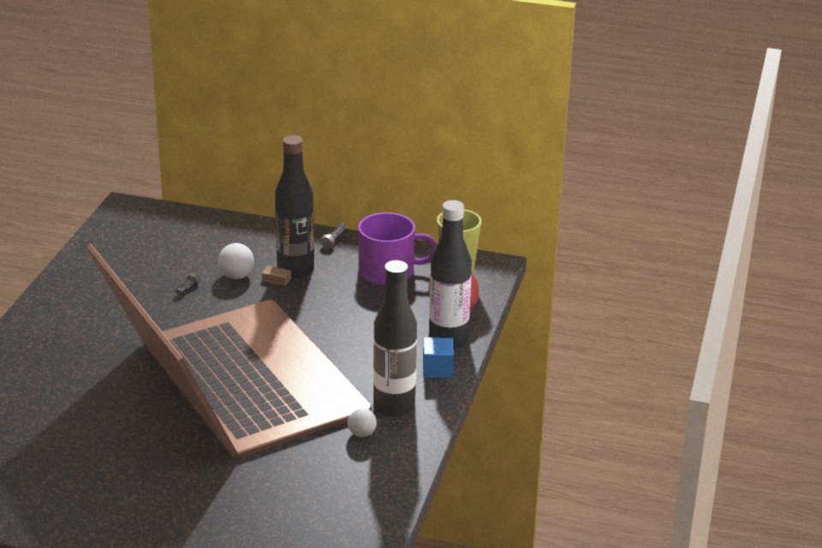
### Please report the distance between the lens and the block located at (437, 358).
Around 239 cm

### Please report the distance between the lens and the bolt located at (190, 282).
Around 259 cm

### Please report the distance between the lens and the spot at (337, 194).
Around 301 cm

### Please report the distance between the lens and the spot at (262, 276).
Around 262 cm

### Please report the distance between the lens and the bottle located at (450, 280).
Around 240 cm

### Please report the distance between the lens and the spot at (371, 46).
Around 283 cm

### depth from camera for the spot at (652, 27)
Around 556 cm

